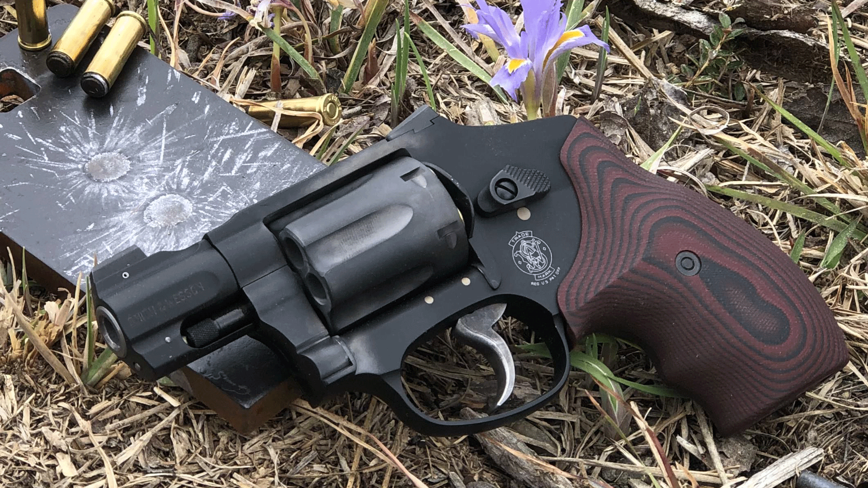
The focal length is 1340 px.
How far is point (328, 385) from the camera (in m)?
0.308
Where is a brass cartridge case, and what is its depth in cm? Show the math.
Pixel: (299, 106)
Opposite edges: (247, 113), (340, 108)
Size in the image = √((340 − 247)² + (113 − 108)²) = 93 px
Actual size ≈ 2.8 cm
Distance = focal length × actual size ÷ size in the image = 1340 × 2.8 ÷ 93 = 40.3 cm
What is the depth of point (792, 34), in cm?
40.4
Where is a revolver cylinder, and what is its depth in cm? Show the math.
Pixel: (375, 241)
Opposite edges: (302, 279), (453, 200)
Size in the image = √((453 − 302)² + (279 − 200)²) = 170 px
Actual size ≈ 3.9 cm
Distance = focal length × actual size ÷ size in the image = 1340 × 3.9 ÷ 170 = 30.7 cm
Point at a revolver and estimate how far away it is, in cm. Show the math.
Pixel: (481, 269)
Opposite edges: (96, 269), (819, 295)
Size in the image = √((819 − 96)² + (295 − 269)²) = 723 px
Actual size ≈ 17.4 cm
Distance = focal length × actual size ÷ size in the image = 1340 × 17.4 ÷ 723 = 32.2 cm
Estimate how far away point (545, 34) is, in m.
0.347
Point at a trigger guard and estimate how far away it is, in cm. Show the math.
Pixel: (473, 424)
Opposite edges: (395, 414), (568, 373)
Size in the image = √((568 − 395)² + (414 − 373)²) = 178 px
Actual size ≈ 4.3 cm
Distance = focal length × actual size ÷ size in the image = 1340 × 4.3 ÷ 178 = 32.4 cm
